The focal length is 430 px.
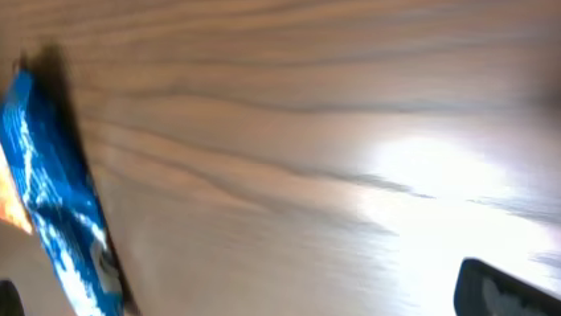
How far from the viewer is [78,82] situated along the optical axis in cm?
22.1

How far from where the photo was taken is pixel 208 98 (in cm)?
17.4

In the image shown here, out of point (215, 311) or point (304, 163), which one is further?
point (215, 311)

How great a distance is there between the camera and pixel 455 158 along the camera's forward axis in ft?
0.43

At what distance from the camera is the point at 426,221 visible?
0.480ft

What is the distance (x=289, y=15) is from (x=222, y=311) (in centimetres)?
16.3

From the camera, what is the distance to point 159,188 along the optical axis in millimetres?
220

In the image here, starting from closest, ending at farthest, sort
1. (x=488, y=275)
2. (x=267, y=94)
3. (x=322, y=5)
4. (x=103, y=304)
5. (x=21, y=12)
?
(x=488, y=275), (x=322, y=5), (x=267, y=94), (x=21, y=12), (x=103, y=304)

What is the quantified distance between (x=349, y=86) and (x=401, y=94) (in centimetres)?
1.6

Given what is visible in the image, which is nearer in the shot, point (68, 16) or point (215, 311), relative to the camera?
point (68, 16)

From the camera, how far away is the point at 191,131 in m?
0.19

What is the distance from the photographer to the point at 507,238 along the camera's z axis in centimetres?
13.4

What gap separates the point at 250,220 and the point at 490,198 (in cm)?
9.6

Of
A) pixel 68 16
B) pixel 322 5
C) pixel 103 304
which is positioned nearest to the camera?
pixel 322 5

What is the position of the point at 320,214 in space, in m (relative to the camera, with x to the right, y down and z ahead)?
(0.015, 0.022, 0.168)

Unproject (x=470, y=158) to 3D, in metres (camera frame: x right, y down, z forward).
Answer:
(0.054, 0.000, 0.130)

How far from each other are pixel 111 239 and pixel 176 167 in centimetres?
10.5

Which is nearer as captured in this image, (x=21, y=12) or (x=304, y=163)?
(x=304, y=163)

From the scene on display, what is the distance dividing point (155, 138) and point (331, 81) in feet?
0.33

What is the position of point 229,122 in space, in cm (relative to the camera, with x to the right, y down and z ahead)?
(-2.1, -1.5, 17.3)

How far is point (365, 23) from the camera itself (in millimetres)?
129

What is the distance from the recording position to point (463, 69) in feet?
0.40
